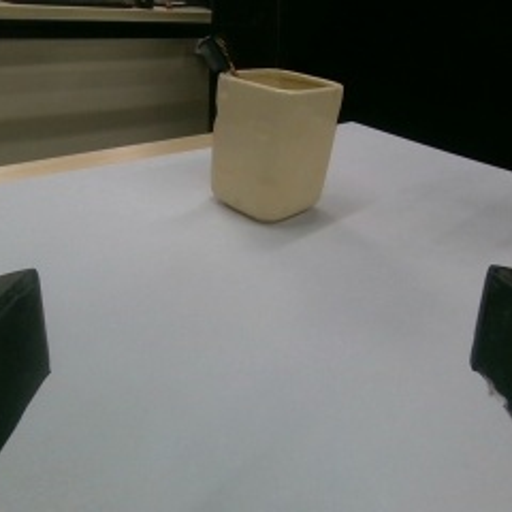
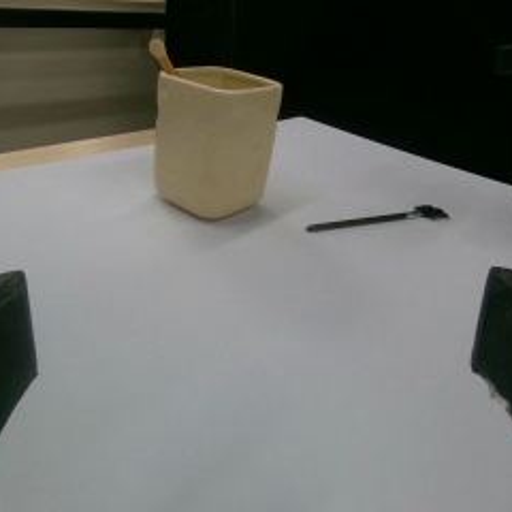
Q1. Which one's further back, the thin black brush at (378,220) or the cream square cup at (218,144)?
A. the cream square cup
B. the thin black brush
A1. B.

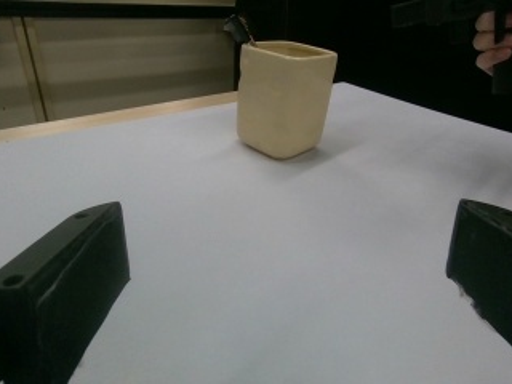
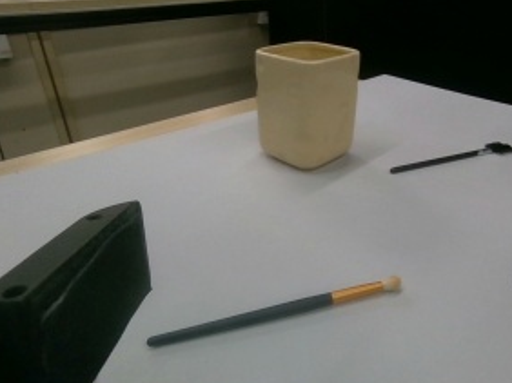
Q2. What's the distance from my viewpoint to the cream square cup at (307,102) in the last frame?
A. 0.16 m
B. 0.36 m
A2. B.

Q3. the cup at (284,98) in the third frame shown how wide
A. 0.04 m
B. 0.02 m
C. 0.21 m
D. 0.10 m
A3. D.

